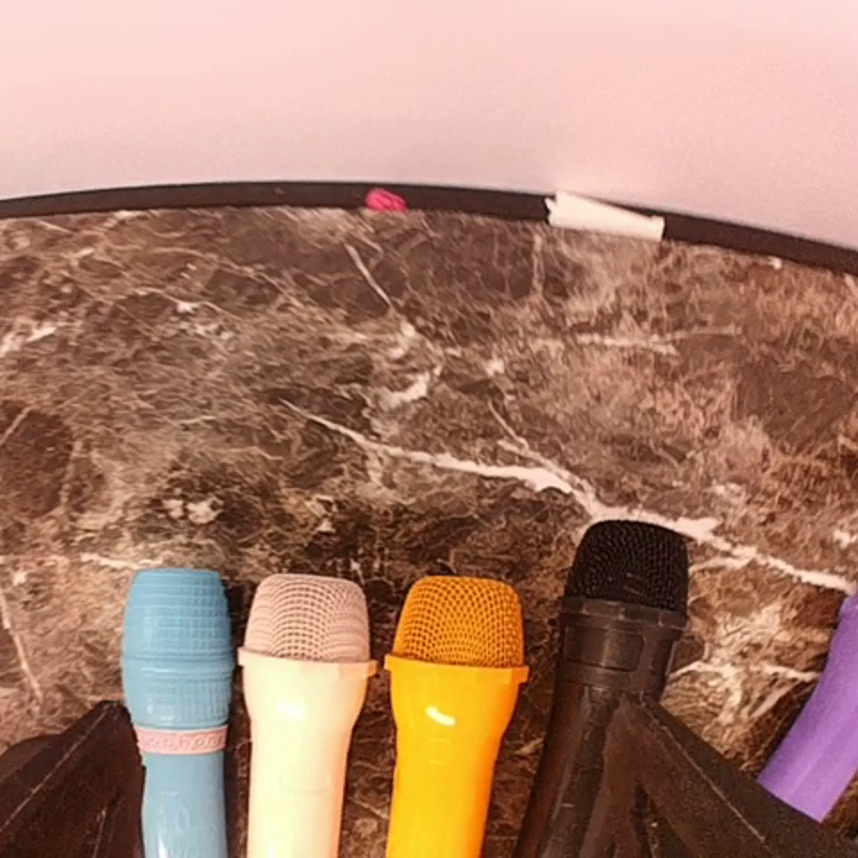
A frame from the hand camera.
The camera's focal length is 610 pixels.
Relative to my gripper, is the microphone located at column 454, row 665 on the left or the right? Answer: Looks like right.
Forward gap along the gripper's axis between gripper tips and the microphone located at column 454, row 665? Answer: Approx. 71 millimetres.
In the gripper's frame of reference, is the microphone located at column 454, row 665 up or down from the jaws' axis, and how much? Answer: It's 58 millimetres down.
